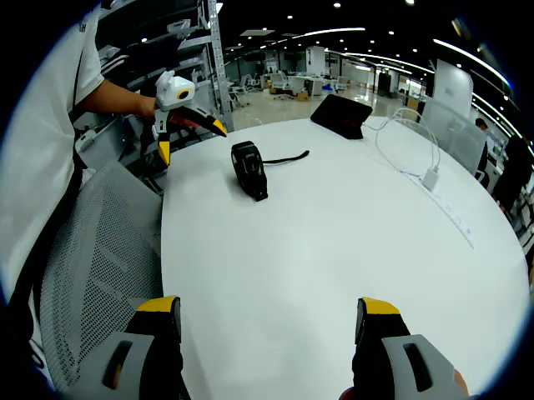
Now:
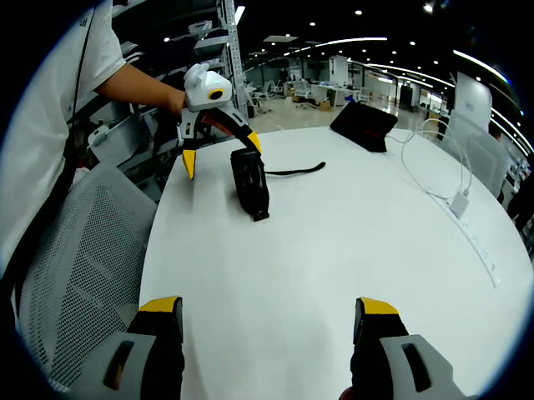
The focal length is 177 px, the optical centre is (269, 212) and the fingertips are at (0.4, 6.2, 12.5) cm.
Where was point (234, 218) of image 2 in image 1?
[236, 201]
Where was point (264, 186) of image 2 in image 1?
[262, 172]
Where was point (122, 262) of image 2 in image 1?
[136, 254]
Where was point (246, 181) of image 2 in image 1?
[249, 169]
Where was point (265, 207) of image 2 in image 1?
[264, 189]
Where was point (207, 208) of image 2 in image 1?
[210, 195]
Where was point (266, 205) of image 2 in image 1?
[265, 188]
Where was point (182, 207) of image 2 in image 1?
[188, 196]
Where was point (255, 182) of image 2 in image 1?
[256, 170]
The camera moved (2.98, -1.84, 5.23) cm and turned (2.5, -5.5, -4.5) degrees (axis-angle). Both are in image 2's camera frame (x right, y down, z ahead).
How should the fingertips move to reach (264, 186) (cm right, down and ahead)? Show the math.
Same point in image 1: (262, 172)
Lens distortion: small
Without the rotation = (262, 172) rotated by (-2.5, 5.5, 4.5) degrees = (282, 180)
Disparity in x = 282 - 264 = 18 px
Pixels from centre = 282 - 269 = 13 px
Depth = (focal length * move right - pixels from centre * move ahead) / disparity = (177 * 2.98 - 13 * 5.23) / 18 = (527.46 - 67.99) / 18 = 459.47 / 18 = 25.5 cm
Right of the camera = (x - centre x) * depth / focal length = (264 - 269) * 25.5 / 177 = -0.7 cm
Down from the camera = (y - centre y) * depth / focal length = (186 - 212) * 25.5 / 177 = -3.7 cm
Offset = (right, down, depth) - fingertips = (-0.7, -3.7, 25.5) - (0.4, 6.2, 12.5) = (-1.1, -9.9, 13.0) cm
Between the fingers? no
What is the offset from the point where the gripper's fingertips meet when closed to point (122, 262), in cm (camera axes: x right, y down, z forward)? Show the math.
Same point in image 1: (136, 254)
Lens distortion: too large to triangulate
Depth by eye: about 20.0 cm
Right of the camera: about -23.3 cm
Down from the camera: about 8.0 cm
Offset = (right, down, depth) - fingertips = (-23.3, 8.0, 20.0) - (0.4, 6.2, 12.5) = (-23.7, 1.8, 7.5) cm
Between the fingers? no
